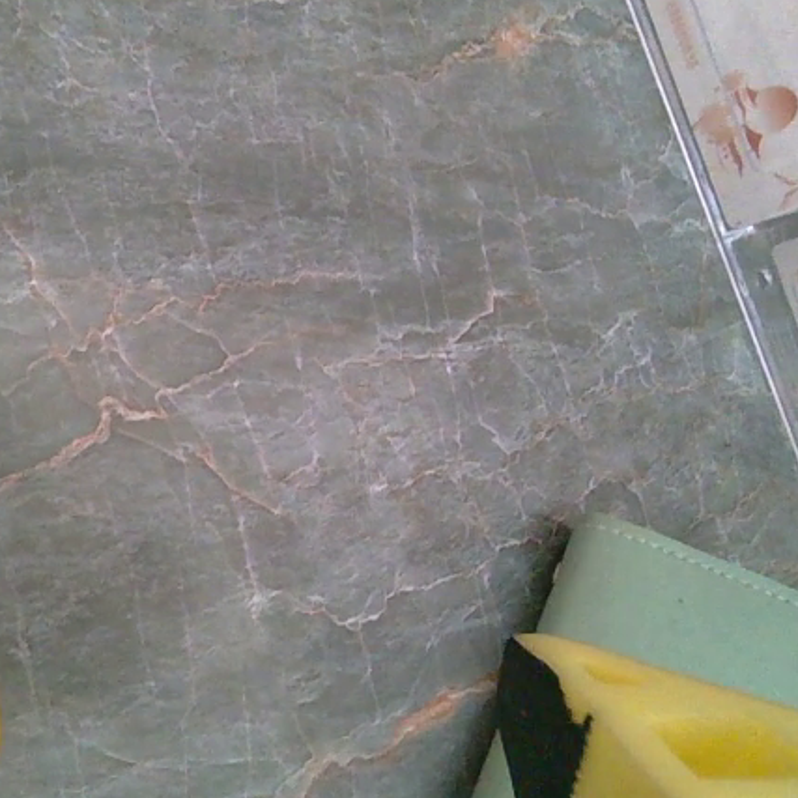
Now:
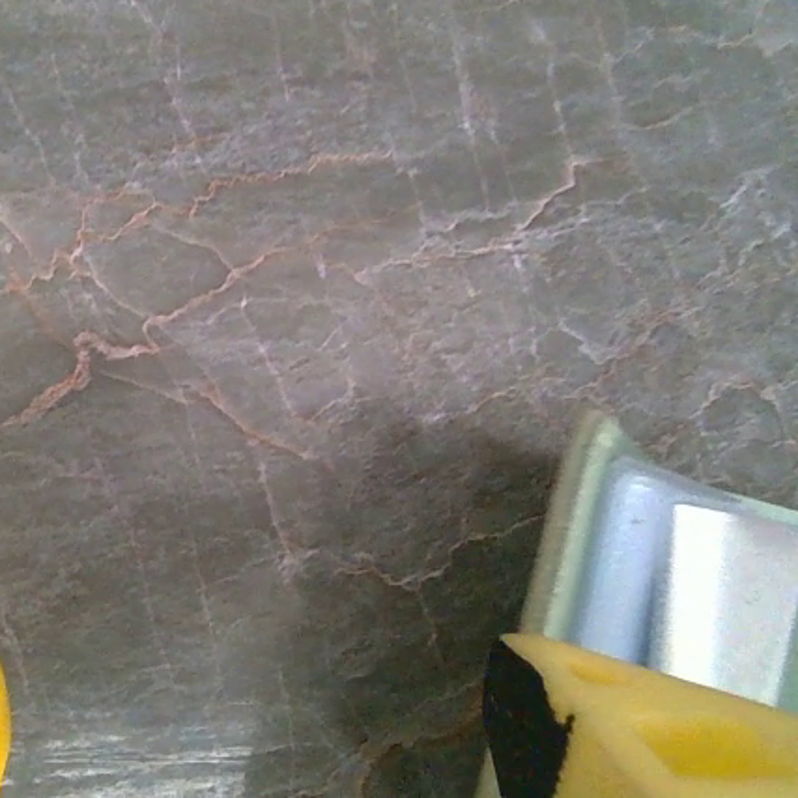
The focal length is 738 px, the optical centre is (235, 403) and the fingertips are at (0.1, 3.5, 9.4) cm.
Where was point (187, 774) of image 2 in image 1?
[161, 780]
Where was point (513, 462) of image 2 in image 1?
[437, 528]
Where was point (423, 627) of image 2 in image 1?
[361, 661]
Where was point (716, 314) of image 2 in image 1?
[596, 421]
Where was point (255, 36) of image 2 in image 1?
[259, 174]
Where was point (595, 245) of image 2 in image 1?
[507, 359]
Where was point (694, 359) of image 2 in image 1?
[578, 455]
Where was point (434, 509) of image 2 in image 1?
[375, 563]
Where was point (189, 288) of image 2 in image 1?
[194, 368]
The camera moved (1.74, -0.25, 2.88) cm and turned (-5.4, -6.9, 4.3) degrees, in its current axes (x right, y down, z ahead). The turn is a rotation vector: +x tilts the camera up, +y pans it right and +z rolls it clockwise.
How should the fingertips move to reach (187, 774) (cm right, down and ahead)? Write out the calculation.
In image 1: (161, 780)
Lens distortion: small
With the camera's turn undone = (161, 780) rotated by (5.4, 6.9, -4.3) degrees = (276, 696)
Shift in x = 276 - 187 = 89 px
Pixels from centre = 276 - 235 = 41 px
Depth = (focal length * move right - pixels from centre * move ahead) / shift = (738 * 1.74 - 41 * 2.88) / 89 = (1284.12 - 118.08) / 89 = 1166.04 / 89 = 13.1 cm
Right of the camera = (x - centre x) * depth / focal length = (187 - 235) * 13.1 / 738 = -0.9 cm
Down from the camera = (y - centre y) * depth / focal length = (774 - 403) * 13.1 / 738 = 6.6 cm
From the fingertips = (right, down, depth) - fingertips = (-0.9, 6.6, 13.1) - (0.1, 3.5, 9.4) = (-1.0, 3.1, 3.7) cm
Would closing now pinch that exact spot? no
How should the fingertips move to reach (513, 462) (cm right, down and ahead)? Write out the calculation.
In image 1: (437, 528)
Lens distortion: small
With the camera's turn undone = (437, 528) rotated by (5.4, 6.9, -4.3) degrees = (540, 442)
Shift in x = 540 - 513 = 27 px
Pixels from centre = 540 - 235 = 305 px
Depth = (focal length * move right - pixels from centre * move ahead) / shift = (738 * 1.74 - 305 * 2.88) / 27 = (1284.12 - 878.4) / 27 = 405.72 / 27 = 15.0 cm
Right of the camera = (x - centre x) * depth / focal length = (513 - 235) * 15.0 / 738 = 5.7 cm
Down from the camera = (y - centre y) * depth / focal length = (462 - 403) * 15.0 / 738 = 1.2 cm
From the fingertips = (right, down, depth) - fingertips = (5.7, 1.2, 15.0) - (0.1, 3.5, 9.4) = (5.6, -2.3, 5.6) cm
Would closing now pinch that exact spot? no
